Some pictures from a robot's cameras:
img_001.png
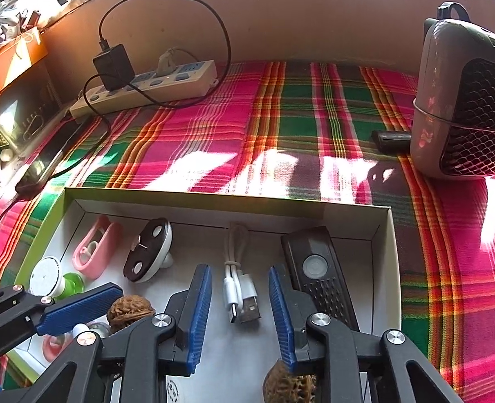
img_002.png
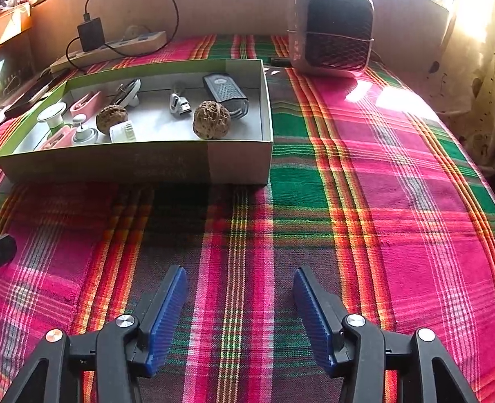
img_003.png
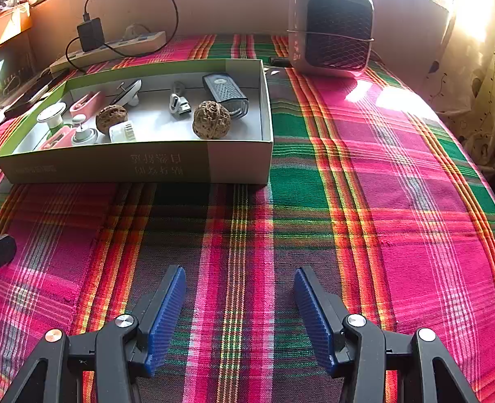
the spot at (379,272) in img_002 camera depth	12.8 centimeters
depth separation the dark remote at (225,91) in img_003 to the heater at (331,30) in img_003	4.1 centimeters
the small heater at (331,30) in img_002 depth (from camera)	24.5 centimeters
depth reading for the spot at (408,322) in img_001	11.3 centimeters
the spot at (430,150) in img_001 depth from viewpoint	15.2 centimeters
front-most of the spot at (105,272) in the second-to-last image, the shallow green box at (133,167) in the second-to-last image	the spot at (105,272) in the second-to-last image
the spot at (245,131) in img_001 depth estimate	24.1 centimeters
